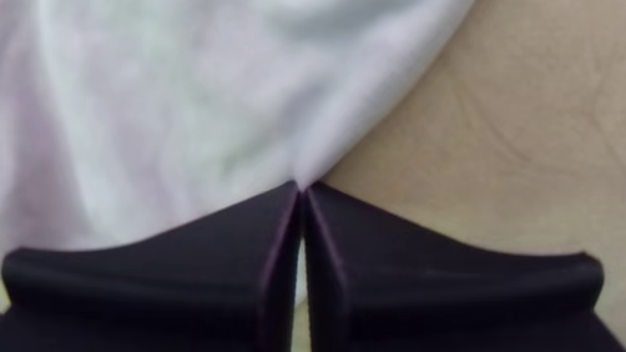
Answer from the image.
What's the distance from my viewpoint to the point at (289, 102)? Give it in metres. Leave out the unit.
0.099

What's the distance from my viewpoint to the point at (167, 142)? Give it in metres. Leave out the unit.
0.113

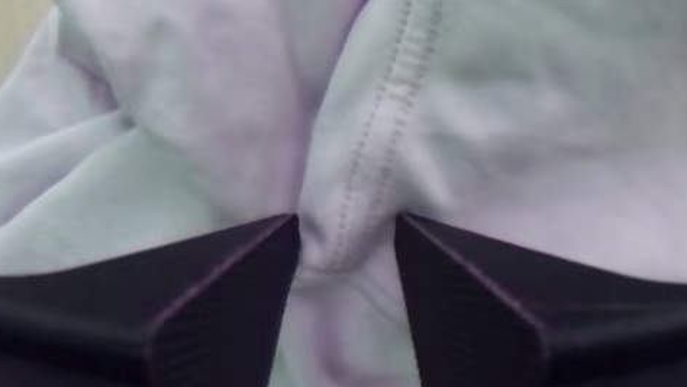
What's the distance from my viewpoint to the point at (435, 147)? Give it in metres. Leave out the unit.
0.108

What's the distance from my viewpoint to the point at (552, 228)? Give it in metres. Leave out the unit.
0.116

